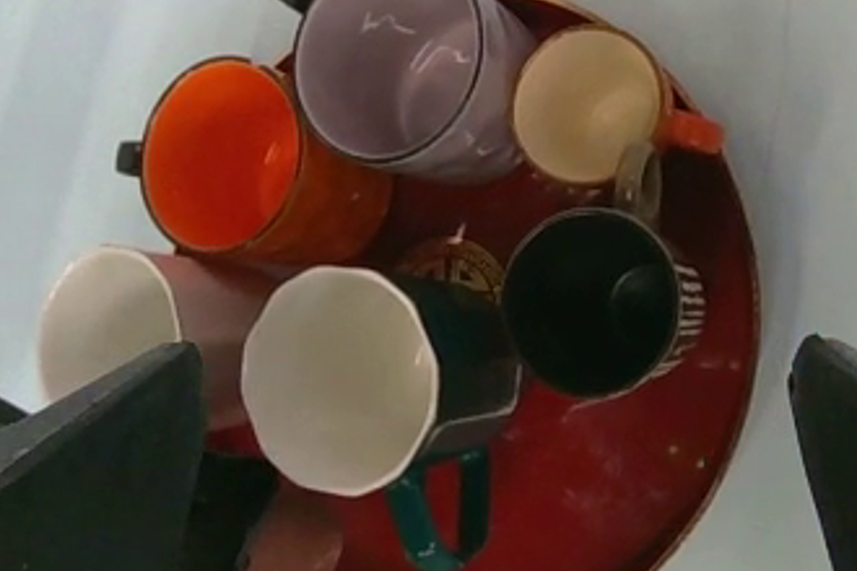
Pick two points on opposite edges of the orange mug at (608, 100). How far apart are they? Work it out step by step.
Actual size ≈ 6.5 cm
Edge pixels: (512, 126), (670, 84)
Size in pixels = sqrt((670 - 512)^2 + (126 - 84)^2) = 163 px
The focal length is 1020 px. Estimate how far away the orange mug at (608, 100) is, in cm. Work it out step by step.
Distance = focal length * actual size / size in pixels = 1020 * 6.5 / 163 = 40.7 cm
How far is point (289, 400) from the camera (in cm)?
38.2
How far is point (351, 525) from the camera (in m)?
0.490
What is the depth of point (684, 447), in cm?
42.5
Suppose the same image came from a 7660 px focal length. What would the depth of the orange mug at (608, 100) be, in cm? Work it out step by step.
Distance = focal length * actual size / size in pixels = 7660 * 6.5 / 163 = 305.5 cm
